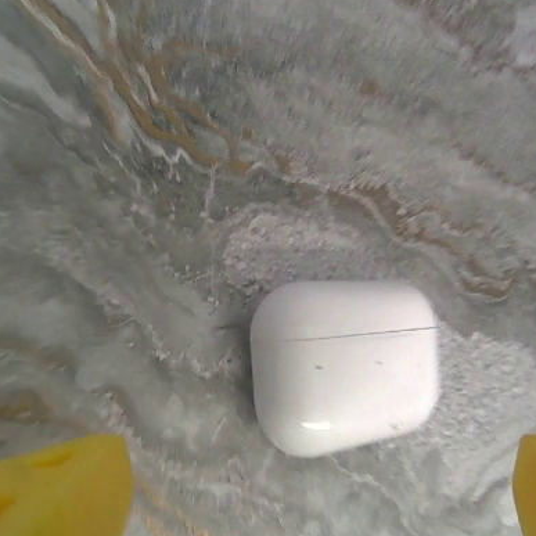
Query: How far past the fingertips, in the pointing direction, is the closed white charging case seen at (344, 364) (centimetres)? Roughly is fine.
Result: Roughly 4 cm.
